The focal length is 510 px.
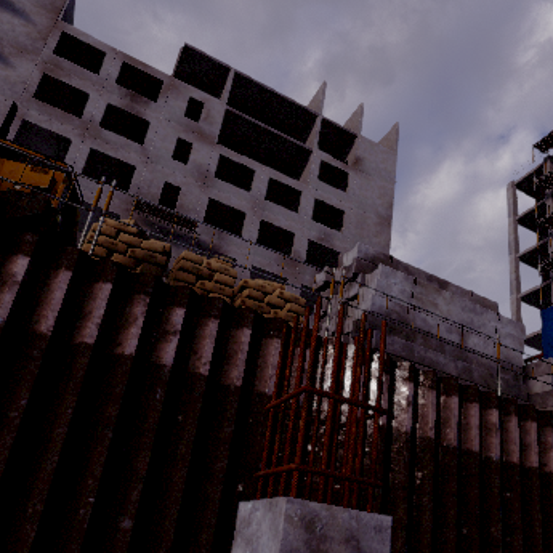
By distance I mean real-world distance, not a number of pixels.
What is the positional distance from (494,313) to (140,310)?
25.7 feet

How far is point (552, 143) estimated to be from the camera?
145 feet

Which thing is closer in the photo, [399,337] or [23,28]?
[399,337]

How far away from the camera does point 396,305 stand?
9949 millimetres

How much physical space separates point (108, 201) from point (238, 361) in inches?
119

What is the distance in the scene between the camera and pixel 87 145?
117 ft

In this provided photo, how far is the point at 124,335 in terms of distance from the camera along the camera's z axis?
6865mm

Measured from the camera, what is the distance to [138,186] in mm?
35970

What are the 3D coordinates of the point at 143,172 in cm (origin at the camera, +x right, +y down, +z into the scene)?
(-872, -659, 3660)

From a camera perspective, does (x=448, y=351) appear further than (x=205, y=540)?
Yes

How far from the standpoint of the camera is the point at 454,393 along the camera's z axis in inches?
343

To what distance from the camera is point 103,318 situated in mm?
6801

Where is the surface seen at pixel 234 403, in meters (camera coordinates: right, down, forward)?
(-0.56, 1.80, 7.00)

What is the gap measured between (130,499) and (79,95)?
3739 cm

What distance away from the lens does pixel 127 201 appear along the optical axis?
35142mm

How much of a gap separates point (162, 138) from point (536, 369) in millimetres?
32594

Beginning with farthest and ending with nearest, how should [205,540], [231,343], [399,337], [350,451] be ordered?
[399,337] > [231,343] > [205,540] > [350,451]

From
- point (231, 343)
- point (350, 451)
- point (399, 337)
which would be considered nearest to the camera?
point (350, 451)

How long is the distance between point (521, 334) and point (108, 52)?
36999 mm

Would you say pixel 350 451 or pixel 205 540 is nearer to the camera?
pixel 350 451

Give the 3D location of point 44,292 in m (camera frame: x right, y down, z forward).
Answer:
(-2.91, 0.26, 6.75)

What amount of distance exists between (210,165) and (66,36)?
12545 mm

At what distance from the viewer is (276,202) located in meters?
44.4
